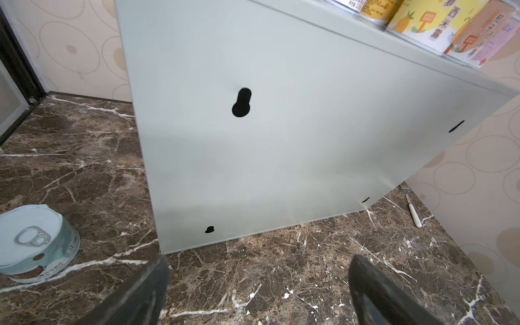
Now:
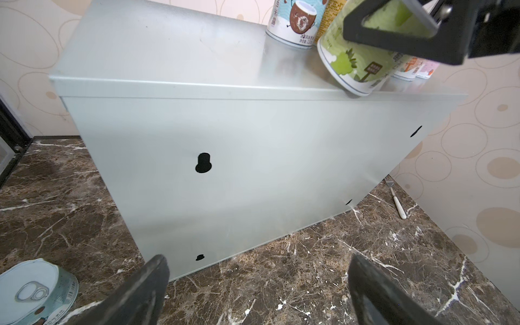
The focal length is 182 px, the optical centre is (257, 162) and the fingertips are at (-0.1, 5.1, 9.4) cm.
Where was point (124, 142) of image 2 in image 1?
[166, 45]
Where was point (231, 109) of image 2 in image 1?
[289, 31]
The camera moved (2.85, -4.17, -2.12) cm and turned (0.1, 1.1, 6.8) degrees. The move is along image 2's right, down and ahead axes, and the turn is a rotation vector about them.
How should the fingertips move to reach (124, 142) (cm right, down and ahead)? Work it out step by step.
Same point in image 1: (166, 45)
Lens distortion: small
With the camera's turn undone = (166, 45) rotated by (-0.1, -1.1, -6.8) degrees = (148, 56)
Disparity in y = 56 - 142 = -86 px
Pixels from centre = 56 - 162 = -106 px
Depth = (focal length × move down - pixels from centre × move ahead) / disparity = (182 × (-4.17) - (-106) × (-2.12)) / (-86) = (-758.94 - 224.72) / (-86) = -983.66 / (-86) = 11.4 cm
Right of the camera = (x - centre x) × depth / focal length = (124 - 257) × 11.4 / 182 = -8.3 cm
Down from the camera = (y - centre y) × depth / focal length = (142 - 162) × 11.4 / 182 = -1.3 cm
Offset = (right, down, depth) - fingertips = (-8.3, -1.3, 11.4) - (-0.1, 5.1, 9.4) = (-8.2, -6.4, 2.0) cm
Is that point where the fingertips would close? no
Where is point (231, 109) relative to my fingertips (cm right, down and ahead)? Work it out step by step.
Same point in image 1: (289, 31)
Lens distortion: small
With the camera's turn undone = (289, 31) rotated by (-0.1, -1.1, -6.8) degrees = (270, 29)
Disparity in y = 29 - 109 = -80 px
Pixels from centre = 29 - 162 = -133 px
Depth = (focal length × move down - pixels from centre × move ahead) / disparity = (182 × (-4.17) - (-133) × (-2.12)) / (-80) = (-758.94 - 281.96) / (-80) = -1040.9 / (-80) = 13.0 cm
Right of the camera ≈ -1.9 cm
Down from the camera ≈ -3.5 cm
Offset = (right, down, depth) - fingertips = (-1.9, -3.5, 13.0) - (-0.1, 5.1, 9.4) = (-1.8, -8.6, 3.6) cm
Is that point where the fingertips would close? no
